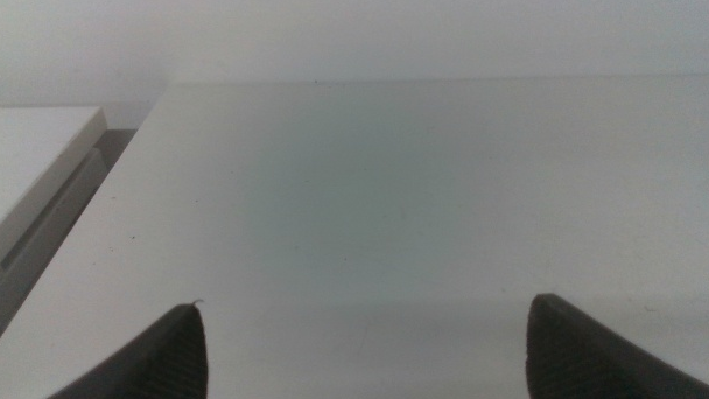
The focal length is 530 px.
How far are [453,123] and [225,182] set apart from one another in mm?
232

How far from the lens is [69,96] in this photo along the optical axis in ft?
2.021

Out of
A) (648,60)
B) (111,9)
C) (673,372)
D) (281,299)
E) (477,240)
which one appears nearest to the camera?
(673,372)

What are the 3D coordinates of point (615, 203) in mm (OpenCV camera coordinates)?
(201, 3, 413)

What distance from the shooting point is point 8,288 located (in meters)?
0.391

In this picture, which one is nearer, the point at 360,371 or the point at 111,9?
the point at 360,371

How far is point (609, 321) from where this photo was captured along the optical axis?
316 mm

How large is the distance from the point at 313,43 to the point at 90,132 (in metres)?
0.251

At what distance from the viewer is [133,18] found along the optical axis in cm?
56.6

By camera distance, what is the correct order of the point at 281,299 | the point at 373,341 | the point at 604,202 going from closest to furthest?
1. the point at 373,341
2. the point at 281,299
3. the point at 604,202

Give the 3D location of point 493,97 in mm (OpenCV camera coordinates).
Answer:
(151, -111, 577)

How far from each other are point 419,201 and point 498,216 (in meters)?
0.061

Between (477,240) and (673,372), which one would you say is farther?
(477,240)

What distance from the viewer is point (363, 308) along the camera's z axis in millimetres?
326

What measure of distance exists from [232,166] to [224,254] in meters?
0.118

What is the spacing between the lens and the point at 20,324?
32.1cm

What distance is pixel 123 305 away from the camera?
1.088 ft

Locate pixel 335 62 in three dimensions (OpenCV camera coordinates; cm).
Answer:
(-2.2, -15.5, 59.8)

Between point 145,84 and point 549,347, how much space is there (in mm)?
599

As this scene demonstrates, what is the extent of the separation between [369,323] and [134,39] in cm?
44.0

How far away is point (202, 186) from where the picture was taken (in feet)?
1.439

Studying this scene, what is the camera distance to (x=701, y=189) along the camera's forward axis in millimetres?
429

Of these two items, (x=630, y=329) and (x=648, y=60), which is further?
(x=648, y=60)
